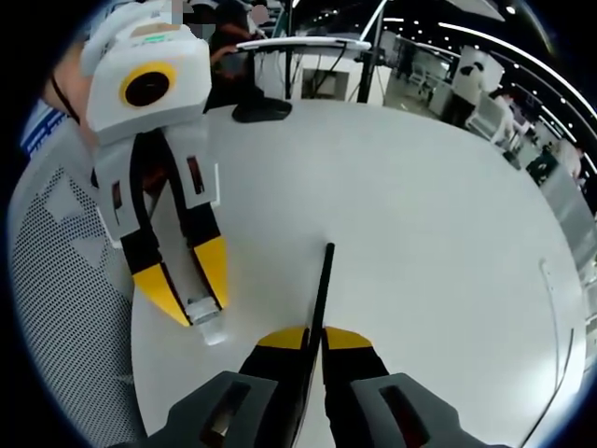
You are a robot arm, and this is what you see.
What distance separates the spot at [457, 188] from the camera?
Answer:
22.6 centimetres
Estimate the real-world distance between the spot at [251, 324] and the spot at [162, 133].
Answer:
14.1 centimetres
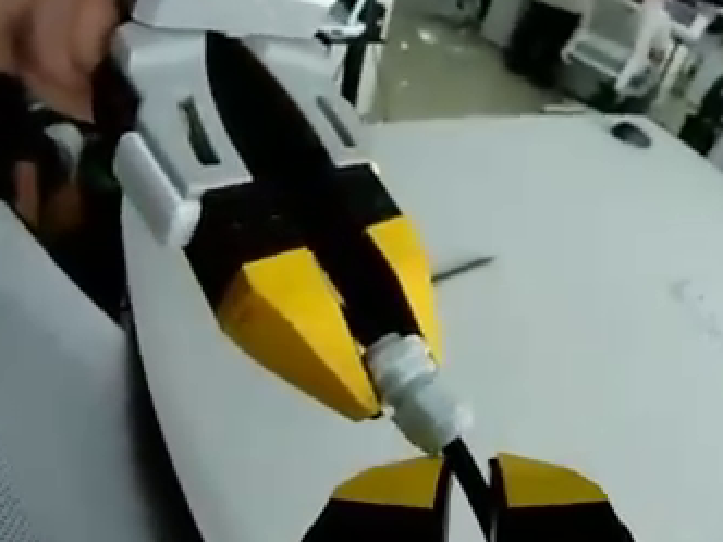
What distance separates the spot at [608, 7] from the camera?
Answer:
220.1 centimetres
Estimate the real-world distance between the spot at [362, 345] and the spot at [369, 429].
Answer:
21.1 centimetres
